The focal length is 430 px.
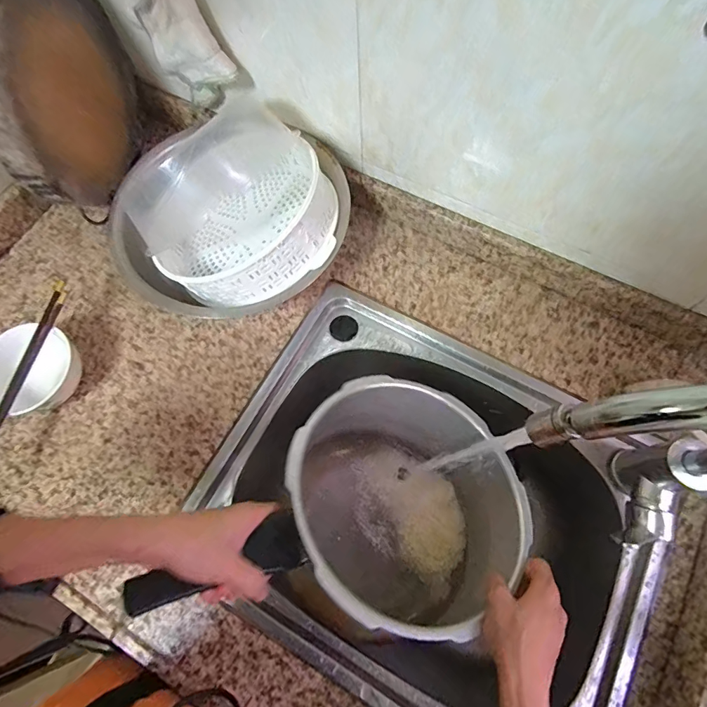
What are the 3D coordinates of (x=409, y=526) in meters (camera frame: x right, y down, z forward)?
(0.073, 0.223, 0.570)

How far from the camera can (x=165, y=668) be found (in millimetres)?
453

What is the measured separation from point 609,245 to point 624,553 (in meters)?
0.34

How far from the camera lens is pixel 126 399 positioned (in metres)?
0.55

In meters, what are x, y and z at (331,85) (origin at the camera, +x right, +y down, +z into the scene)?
(-0.026, -0.319, 0.504)

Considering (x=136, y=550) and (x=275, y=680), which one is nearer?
(x=136, y=550)

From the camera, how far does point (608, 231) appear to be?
1.524ft

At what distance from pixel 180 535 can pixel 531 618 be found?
0.955 ft

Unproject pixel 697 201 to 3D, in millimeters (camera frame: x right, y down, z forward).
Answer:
(312, -138, 383)

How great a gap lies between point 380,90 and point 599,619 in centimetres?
61.5

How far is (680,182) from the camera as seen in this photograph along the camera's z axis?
377mm

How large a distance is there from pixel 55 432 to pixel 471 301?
54.6 centimetres

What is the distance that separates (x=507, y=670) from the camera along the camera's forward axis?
344 millimetres

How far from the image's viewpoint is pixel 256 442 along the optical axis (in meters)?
0.55

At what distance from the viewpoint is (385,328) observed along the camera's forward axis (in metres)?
0.58

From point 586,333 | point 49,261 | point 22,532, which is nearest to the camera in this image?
point 22,532

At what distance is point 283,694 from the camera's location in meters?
0.44

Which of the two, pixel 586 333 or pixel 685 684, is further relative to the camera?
pixel 586 333

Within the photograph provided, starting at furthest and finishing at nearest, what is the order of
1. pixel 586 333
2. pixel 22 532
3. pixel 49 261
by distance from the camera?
pixel 49 261 > pixel 586 333 > pixel 22 532

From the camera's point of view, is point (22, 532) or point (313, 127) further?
point (313, 127)

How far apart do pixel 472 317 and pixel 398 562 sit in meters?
0.32

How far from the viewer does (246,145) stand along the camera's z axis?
56.8 centimetres

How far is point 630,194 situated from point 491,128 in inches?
5.92
